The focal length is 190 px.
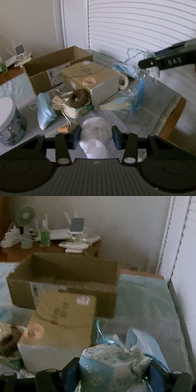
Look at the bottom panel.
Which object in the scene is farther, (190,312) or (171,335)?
(190,312)

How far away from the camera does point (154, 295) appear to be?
1.494 ft

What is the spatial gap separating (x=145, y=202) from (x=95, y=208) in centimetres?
27.0

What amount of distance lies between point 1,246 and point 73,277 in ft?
2.20

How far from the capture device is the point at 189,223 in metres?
0.44

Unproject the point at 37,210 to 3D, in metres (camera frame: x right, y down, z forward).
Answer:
(-0.357, -0.495, 1.023)

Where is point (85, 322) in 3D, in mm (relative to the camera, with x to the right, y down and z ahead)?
(-18, 41, 273)

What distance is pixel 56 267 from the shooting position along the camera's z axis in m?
0.48

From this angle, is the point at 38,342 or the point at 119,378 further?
the point at 38,342

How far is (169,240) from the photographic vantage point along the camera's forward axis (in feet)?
2.73

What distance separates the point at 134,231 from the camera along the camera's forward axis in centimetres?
101.5

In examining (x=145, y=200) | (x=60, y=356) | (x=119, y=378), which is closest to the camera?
(x=119, y=378)

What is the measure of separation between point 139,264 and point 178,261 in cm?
59.7

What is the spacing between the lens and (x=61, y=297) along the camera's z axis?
1.068ft

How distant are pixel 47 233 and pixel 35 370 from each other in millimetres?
757

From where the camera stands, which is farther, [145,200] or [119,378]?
[145,200]

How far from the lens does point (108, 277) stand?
470mm

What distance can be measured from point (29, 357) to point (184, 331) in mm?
306

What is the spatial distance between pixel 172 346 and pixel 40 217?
1023 millimetres

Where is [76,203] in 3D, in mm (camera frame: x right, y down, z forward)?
(-125, -500, 984)

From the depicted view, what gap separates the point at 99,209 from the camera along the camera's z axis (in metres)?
0.98

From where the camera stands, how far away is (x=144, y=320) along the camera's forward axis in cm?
36.9

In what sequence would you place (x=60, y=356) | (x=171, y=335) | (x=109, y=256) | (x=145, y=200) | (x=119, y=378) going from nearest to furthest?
(x=119, y=378)
(x=60, y=356)
(x=171, y=335)
(x=145, y=200)
(x=109, y=256)
